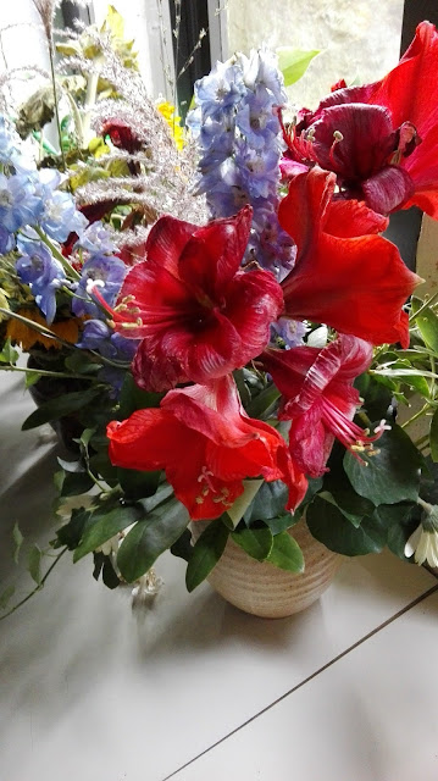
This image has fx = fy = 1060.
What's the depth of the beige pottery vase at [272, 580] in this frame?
approx. 1184 mm
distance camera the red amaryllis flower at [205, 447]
approx. 878 mm
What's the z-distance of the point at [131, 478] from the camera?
approx. 1039 mm
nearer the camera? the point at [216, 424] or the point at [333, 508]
the point at [216, 424]
